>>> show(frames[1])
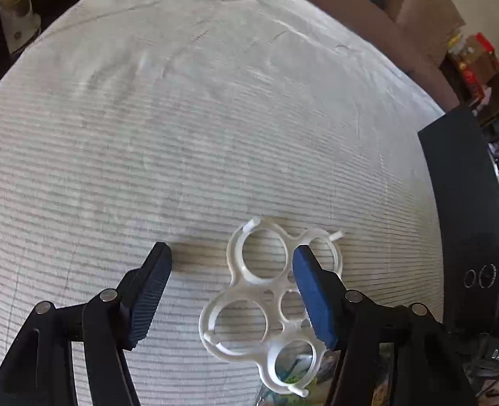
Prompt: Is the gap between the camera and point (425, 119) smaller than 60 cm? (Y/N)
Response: Y

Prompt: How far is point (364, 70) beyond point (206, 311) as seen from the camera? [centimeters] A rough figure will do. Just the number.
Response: 18

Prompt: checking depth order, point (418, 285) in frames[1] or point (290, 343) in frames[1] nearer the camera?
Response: point (290, 343) in frames[1]

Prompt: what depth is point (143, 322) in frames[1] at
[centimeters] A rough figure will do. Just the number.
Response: 8

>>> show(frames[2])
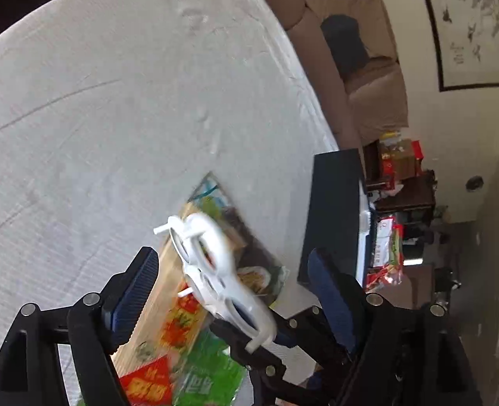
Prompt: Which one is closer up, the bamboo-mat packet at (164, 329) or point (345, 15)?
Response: bamboo-mat packet at (164, 329)

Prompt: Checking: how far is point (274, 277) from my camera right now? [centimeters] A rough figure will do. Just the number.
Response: 35

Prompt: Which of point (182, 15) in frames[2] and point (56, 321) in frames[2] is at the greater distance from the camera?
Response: point (182, 15) in frames[2]

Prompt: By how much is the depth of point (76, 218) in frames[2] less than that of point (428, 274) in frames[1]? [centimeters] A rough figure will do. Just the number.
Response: 11

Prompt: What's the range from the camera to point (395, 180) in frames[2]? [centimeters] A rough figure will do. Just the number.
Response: 225

